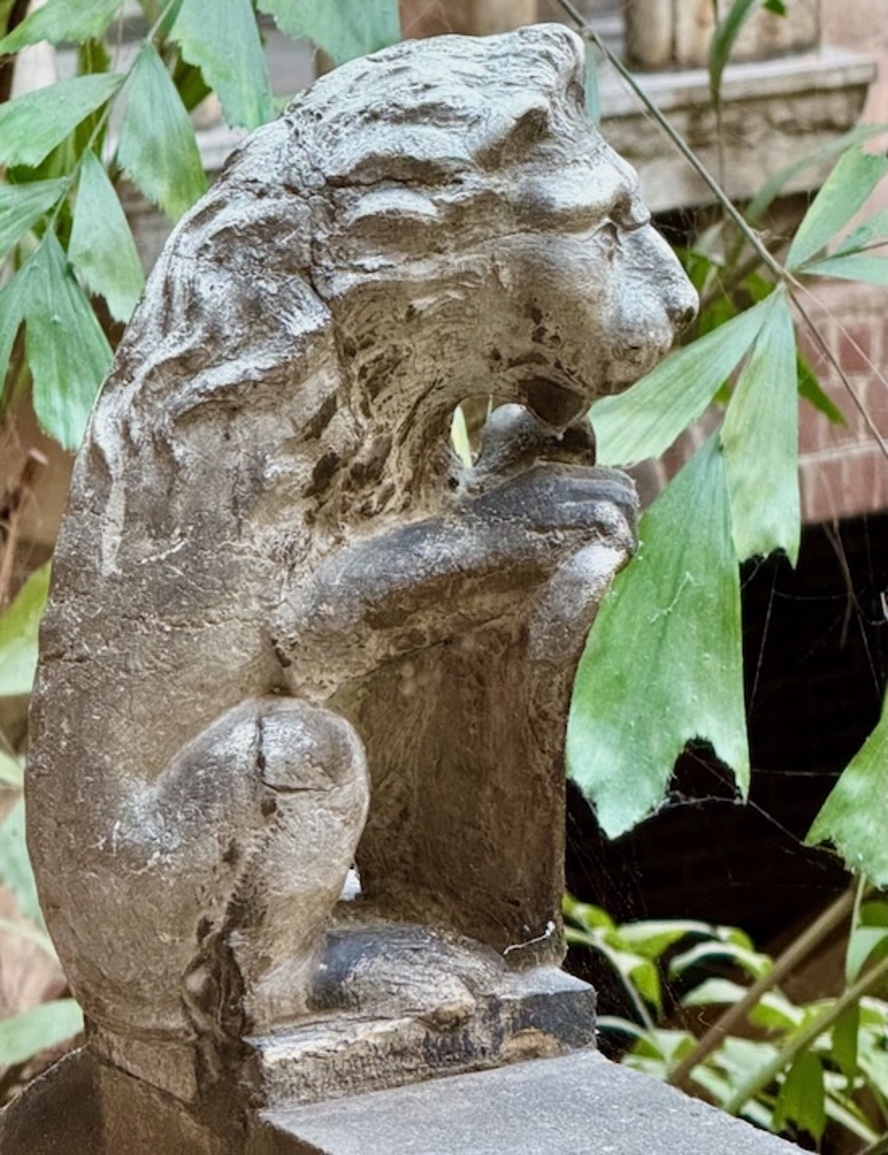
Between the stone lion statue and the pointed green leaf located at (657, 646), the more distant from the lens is the pointed green leaf.
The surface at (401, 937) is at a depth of one hundred thirty-five centimetres.
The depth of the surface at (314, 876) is one hundred thirty centimetres.
